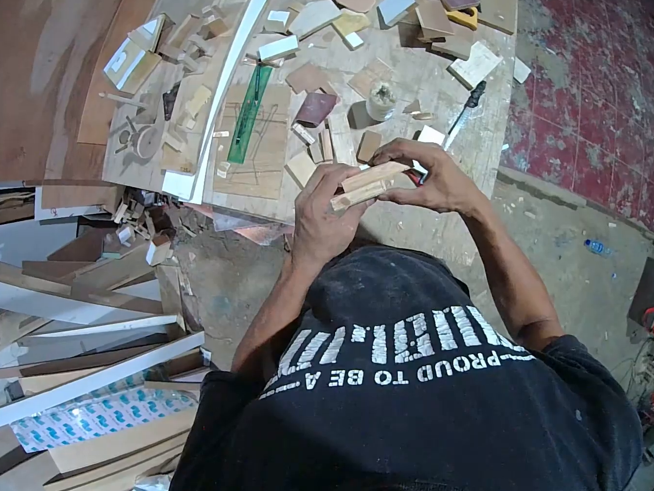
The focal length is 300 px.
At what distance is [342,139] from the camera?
2.106 ft

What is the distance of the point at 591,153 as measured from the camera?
1.047 meters

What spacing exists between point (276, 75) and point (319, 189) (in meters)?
0.478

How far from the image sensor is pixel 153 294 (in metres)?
1.589

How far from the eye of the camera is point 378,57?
1.992 feet

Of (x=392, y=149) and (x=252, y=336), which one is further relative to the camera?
(x=252, y=336)

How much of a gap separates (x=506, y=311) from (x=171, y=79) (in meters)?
0.971

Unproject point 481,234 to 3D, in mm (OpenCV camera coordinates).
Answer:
(207, -15, 366)

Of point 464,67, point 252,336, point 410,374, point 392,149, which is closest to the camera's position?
point 410,374

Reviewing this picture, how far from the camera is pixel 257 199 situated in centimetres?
71.0

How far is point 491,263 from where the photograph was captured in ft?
1.223

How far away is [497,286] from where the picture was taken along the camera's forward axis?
1.243 ft

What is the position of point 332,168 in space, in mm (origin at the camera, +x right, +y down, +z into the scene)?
(6, -94, 357)

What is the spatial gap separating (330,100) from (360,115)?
7.9 centimetres

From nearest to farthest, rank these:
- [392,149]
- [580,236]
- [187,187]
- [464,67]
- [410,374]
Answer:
[410,374] → [392,149] → [464,67] → [187,187] → [580,236]

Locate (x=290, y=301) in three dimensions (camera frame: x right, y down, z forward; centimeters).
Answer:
(-4.9, 7.3, 38.7)

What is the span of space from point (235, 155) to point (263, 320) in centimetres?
45.9

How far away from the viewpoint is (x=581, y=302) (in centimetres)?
130.5

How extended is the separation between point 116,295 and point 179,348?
500mm

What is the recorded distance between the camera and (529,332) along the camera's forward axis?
33.9cm

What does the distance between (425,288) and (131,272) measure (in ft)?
5.494

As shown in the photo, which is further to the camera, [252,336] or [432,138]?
[432,138]

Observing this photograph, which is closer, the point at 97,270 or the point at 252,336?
the point at 252,336
